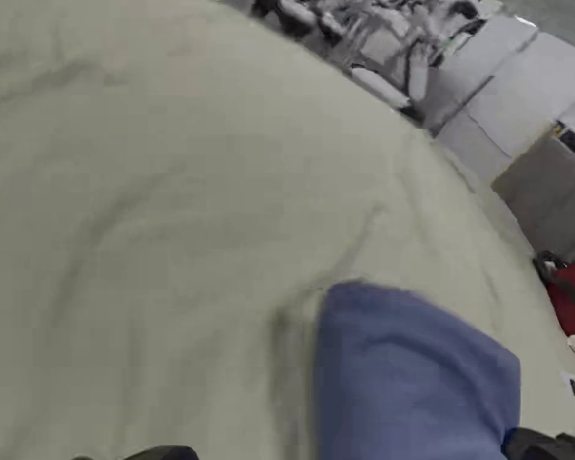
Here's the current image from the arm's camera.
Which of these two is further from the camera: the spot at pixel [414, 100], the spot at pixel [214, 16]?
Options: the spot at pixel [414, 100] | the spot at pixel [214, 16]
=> the spot at pixel [414, 100]
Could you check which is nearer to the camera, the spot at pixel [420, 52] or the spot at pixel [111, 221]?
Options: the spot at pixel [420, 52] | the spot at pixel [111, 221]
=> the spot at pixel [111, 221]
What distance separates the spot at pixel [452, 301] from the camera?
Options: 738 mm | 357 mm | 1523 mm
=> 357 mm
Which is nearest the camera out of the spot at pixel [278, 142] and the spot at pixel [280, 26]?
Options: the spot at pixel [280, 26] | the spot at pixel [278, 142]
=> the spot at pixel [278, 142]
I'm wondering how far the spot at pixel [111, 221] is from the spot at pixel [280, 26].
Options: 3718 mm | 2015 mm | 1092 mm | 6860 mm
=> 3718 mm
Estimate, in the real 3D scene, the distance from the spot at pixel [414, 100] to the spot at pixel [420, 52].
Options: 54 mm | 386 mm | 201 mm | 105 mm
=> 386 mm
